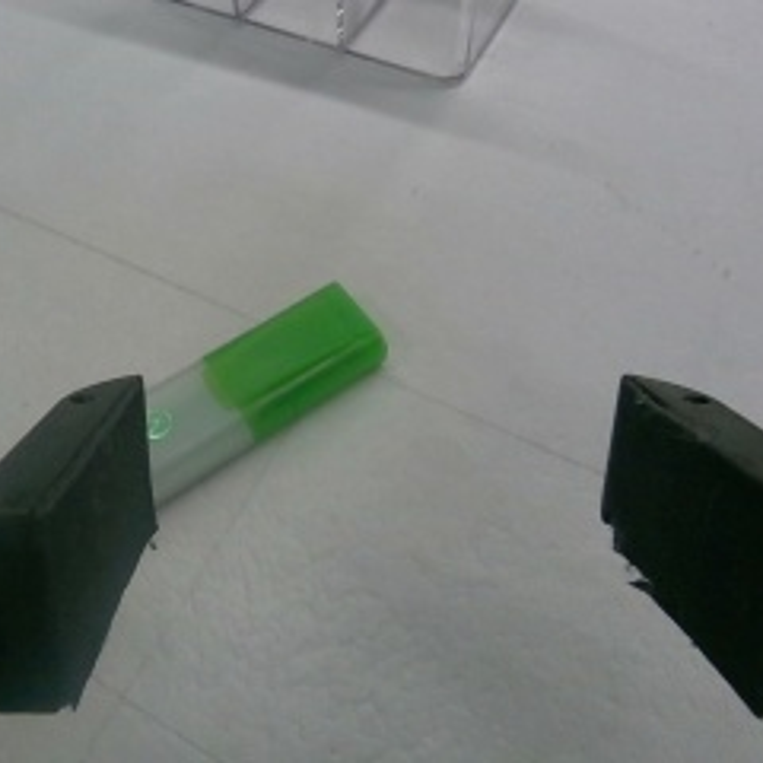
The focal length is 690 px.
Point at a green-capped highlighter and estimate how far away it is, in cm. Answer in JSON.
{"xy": [287, 367], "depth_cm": 16.6}
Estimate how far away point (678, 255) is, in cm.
19.2
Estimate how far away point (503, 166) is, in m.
0.211
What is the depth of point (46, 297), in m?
0.198
